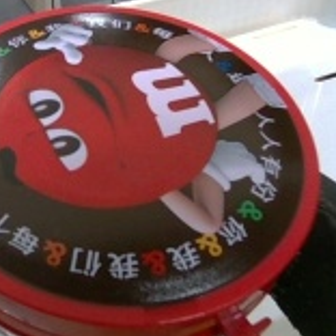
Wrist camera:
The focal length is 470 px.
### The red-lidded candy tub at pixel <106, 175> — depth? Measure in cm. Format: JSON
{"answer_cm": 7.1}

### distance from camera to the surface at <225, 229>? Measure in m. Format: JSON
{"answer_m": 0.070}

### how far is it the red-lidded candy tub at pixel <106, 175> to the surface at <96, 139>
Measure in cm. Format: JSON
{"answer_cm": 0.7}

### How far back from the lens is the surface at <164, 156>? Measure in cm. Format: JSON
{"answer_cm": 7.5}

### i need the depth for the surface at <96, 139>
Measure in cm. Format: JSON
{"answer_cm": 7.5}

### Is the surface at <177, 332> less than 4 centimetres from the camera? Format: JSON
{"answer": false}

